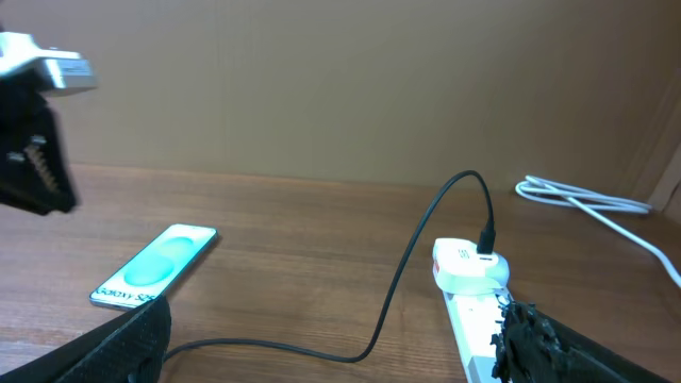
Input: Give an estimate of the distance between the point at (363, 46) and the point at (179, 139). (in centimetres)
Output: Roughly 36.0 cm
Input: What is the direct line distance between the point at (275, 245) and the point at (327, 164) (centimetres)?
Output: Roughly 22.6 cm
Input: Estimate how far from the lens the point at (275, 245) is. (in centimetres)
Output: Roughly 44.0 cm
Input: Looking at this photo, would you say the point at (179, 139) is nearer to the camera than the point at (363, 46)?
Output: No
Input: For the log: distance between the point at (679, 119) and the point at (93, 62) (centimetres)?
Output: Roughly 96.0 cm
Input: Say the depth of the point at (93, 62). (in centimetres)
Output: Roughly 56.7 cm
